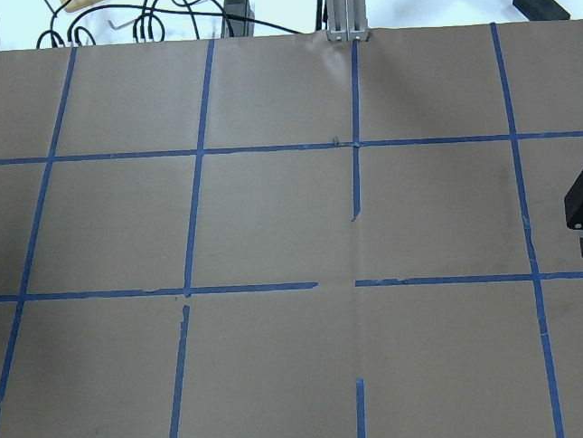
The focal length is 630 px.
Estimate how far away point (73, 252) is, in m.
0.94
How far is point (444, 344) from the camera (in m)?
0.84
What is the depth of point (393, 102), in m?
1.01
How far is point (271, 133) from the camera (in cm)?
99.7
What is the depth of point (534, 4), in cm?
115.4
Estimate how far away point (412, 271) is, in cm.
88.7
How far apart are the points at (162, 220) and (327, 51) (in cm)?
40.0
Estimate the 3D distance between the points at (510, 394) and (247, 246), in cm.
41.8
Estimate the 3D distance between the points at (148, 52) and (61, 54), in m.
0.15
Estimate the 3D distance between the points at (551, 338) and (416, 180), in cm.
30.5
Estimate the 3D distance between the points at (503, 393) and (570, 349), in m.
0.11
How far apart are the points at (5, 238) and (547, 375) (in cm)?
80.3
